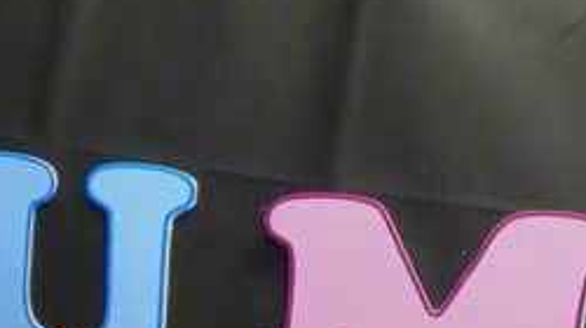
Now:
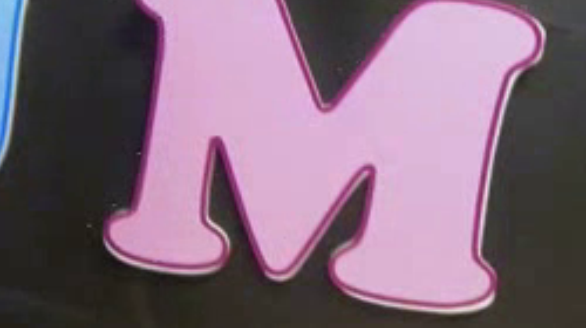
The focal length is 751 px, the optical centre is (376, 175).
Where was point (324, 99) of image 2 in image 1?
[433, 305]
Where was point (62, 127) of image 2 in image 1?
out of view
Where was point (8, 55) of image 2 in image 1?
[158, 276]
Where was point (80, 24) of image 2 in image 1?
[219, 247]
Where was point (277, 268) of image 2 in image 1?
out of view
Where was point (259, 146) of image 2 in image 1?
out of view
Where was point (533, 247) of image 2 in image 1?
out of view
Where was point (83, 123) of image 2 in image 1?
out of view
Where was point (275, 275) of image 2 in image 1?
out of view
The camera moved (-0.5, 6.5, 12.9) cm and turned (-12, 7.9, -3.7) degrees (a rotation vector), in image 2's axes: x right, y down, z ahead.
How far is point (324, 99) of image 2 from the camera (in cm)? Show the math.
In image 1: (433, 305)
Lens distortion: too large to triangulate
Estimated depth ~ 68.0 cm
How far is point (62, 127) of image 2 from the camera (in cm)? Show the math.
In image 1: out of view, so can't triangulate
Estimated depth ~ 67.6 cm
